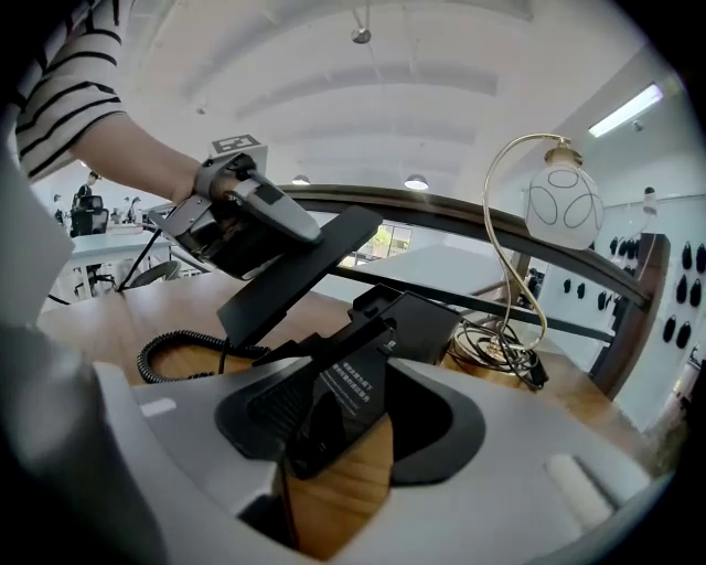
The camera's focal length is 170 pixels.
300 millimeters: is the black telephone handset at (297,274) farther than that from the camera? no
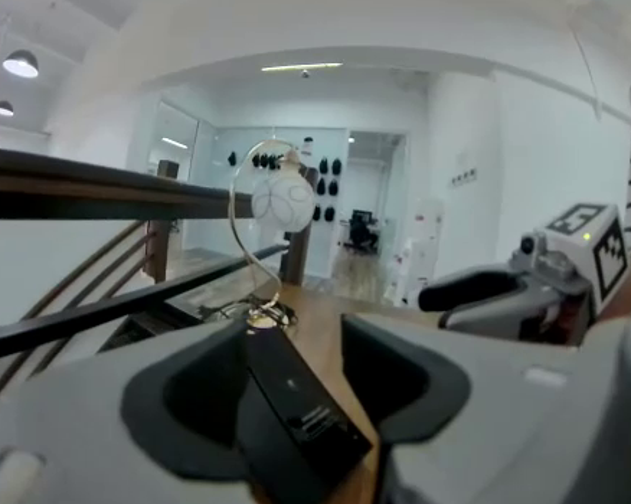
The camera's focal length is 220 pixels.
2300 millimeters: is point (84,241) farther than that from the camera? no
